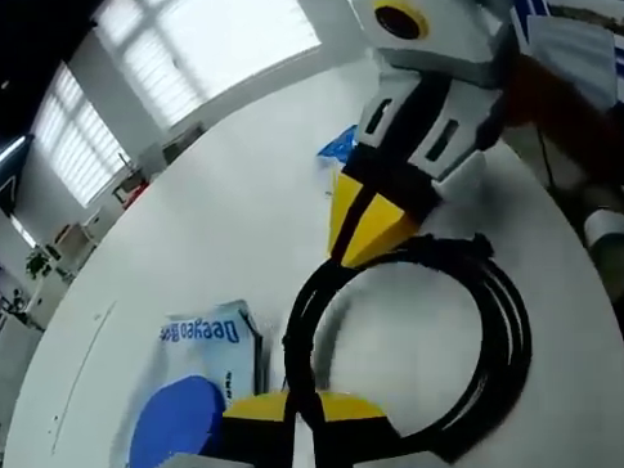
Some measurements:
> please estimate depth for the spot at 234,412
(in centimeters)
About 7.7 cm
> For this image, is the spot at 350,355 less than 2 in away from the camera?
No
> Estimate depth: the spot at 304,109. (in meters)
About 0.681 m
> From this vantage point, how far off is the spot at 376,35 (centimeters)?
About 12.2 cm
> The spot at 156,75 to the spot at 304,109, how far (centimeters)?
About 227.9 cm
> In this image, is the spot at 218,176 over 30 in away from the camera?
No
